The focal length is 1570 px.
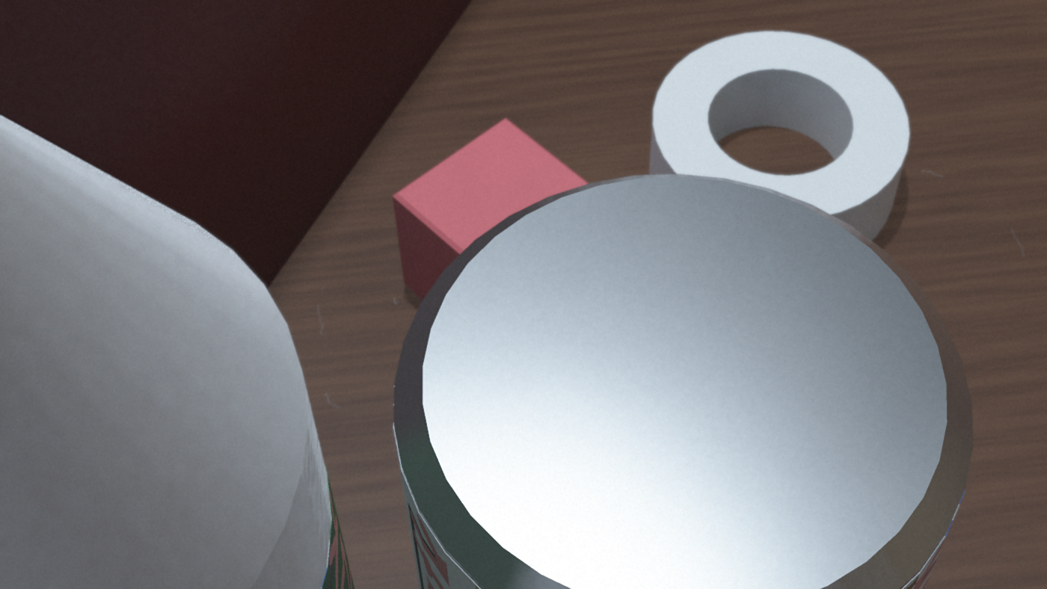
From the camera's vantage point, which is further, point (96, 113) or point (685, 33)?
point (685, 33)

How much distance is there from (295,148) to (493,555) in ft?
0.551

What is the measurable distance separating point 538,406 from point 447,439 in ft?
0.040

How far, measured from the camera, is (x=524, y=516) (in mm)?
187

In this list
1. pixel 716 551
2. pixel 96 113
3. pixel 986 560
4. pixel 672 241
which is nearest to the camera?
pixel 716 551

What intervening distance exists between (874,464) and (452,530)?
0.052 meters

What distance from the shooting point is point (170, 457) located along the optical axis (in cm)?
13.7

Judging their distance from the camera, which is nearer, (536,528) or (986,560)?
(536,528)

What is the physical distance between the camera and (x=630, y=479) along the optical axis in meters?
0.190

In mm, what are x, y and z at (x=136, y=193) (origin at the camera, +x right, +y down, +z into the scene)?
(-38, -10, 156)

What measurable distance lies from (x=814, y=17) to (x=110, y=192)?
27.9cm

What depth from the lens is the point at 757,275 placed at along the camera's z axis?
8.19 inches

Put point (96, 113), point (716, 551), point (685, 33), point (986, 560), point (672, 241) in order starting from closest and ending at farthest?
point (716, 551)
point (672, 241)
point (96, 113)
point (986, 560)
point (685, 33)

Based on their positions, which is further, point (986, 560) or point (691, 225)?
point (986, 560)

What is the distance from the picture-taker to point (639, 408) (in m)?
0.196

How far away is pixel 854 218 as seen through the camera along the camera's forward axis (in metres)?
0.336

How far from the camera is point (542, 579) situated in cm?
18.3

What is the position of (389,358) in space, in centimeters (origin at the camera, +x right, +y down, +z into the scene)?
(-2.9, 1.4, 33.5)

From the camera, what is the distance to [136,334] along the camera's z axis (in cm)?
13.5

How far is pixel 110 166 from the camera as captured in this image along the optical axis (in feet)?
0.889

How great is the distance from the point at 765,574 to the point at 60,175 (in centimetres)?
9.3

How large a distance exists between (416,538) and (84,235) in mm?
85

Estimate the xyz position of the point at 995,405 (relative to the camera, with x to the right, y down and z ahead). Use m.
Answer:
(0.097, 0.023, 0.325)
